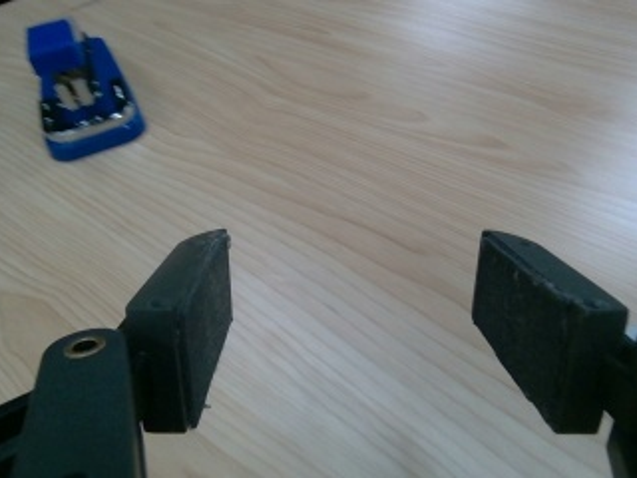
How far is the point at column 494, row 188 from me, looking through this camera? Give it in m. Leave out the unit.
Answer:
0.224
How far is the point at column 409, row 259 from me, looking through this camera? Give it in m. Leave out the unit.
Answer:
0.198
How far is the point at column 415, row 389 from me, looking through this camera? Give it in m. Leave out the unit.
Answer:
0.160
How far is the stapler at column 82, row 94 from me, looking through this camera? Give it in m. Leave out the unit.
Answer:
0.254
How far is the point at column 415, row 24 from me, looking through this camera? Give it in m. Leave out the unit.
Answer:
0.344
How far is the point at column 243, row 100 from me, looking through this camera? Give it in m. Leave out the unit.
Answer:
0.288
